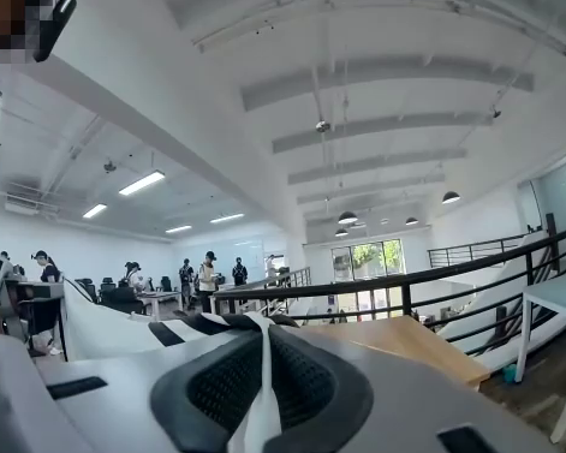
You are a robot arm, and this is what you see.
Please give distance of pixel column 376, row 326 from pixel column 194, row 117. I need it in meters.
2.20 m
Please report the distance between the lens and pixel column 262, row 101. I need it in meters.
2.40 m
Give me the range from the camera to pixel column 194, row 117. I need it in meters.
1.40 m
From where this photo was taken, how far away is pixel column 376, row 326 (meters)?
1.06 m
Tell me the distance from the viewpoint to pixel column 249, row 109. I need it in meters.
2.47 m
